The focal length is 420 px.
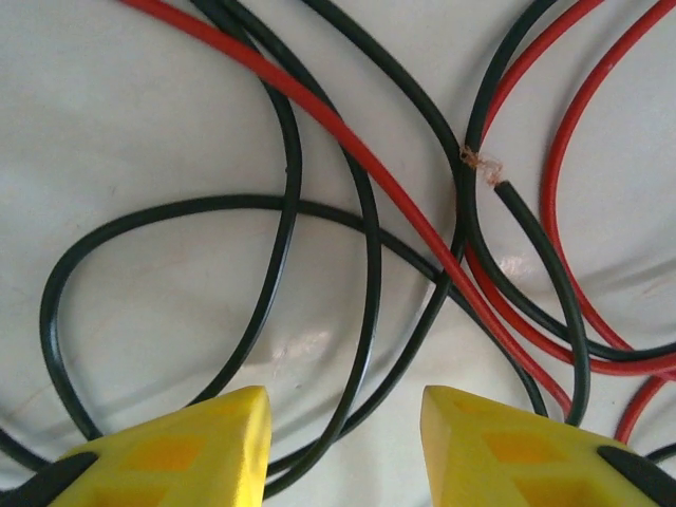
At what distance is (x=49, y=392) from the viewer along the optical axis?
0.322 ft

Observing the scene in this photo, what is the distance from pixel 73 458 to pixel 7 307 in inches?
1.83

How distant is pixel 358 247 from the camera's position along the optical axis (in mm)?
98

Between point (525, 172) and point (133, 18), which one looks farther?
point (525, 172)

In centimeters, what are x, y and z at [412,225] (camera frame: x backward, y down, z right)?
(-9.3, -0.6, 1.6)

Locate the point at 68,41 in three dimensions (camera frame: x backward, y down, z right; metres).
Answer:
(-0.076, -0.039, -0.050)

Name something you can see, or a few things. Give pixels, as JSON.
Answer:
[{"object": "red cable", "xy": [349, 137]}]

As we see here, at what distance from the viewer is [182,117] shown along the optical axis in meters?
0.08

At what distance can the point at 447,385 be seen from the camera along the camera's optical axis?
0.12 m

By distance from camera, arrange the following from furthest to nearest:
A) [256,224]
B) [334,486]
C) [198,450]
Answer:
1. [334,486]
2. [256,224]
3. [198,450]

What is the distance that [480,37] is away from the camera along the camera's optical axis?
8.6cm

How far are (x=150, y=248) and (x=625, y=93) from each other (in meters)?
0.11

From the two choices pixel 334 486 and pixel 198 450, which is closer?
pixel 198 450

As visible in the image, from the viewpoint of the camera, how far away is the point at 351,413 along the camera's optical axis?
0.11 metres

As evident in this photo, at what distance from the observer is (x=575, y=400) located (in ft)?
0.34

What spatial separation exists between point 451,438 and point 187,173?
0.07 metres

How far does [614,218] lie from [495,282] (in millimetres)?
38

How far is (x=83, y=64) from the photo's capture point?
77 mm
